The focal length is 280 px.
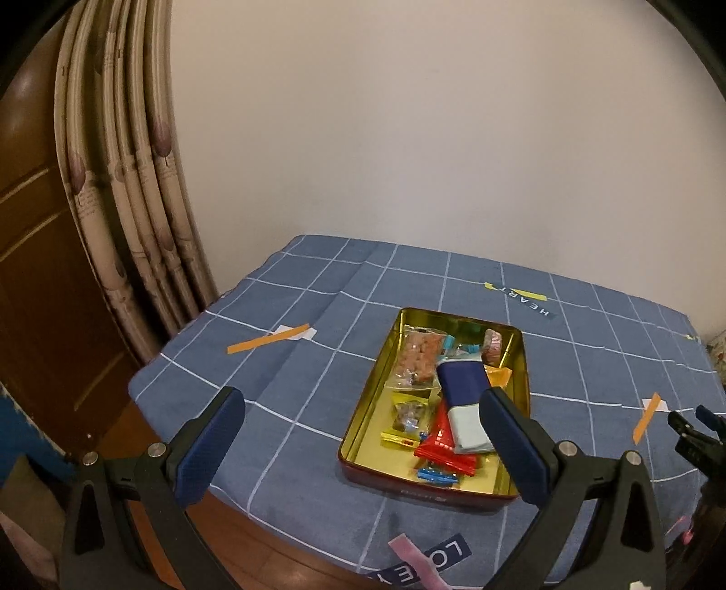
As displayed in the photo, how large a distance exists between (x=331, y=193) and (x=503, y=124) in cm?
43.3

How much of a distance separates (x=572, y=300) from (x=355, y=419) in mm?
505

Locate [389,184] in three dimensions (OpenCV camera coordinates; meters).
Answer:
(0.062, -0.278, 0.582)

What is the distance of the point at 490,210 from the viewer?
531mm

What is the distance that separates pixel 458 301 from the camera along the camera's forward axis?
475mm

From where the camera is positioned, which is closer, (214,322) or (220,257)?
(214,322)

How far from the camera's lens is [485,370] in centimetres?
30.2

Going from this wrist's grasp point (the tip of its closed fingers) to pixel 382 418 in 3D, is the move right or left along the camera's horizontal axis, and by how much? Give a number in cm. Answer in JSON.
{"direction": "right", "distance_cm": 2.3}

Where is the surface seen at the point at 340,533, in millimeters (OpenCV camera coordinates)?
(-20, 208, 197)

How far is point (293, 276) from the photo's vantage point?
563 millimetres

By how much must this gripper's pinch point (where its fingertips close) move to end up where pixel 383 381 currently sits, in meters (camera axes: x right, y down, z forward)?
(0.027, 0.056, 0.212)

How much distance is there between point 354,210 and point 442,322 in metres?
0.397

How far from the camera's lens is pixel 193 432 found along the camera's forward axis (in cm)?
7.0

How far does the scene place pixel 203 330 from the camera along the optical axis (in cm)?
43.4

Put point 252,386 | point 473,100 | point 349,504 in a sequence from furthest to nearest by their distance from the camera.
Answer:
point 473,100
point 252,386
point 349,504

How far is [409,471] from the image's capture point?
0.809 feet

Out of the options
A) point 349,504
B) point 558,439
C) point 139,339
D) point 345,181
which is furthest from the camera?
point 139,339

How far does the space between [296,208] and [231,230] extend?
0.970ft

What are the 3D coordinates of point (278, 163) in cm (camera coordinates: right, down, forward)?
(-21.7, -38.0, 63.9)

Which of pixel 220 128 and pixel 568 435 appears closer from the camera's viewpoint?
pixel 568 435

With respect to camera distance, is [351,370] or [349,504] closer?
[349,504]

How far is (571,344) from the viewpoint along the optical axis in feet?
1.212

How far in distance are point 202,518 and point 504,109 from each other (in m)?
1.277

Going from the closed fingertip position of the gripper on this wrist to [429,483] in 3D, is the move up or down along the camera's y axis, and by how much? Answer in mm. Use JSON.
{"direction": "down", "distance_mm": 138}

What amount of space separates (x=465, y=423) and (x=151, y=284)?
3.238 ft

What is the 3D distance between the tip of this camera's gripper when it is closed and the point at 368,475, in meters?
0.140

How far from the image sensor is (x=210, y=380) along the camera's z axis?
347mm
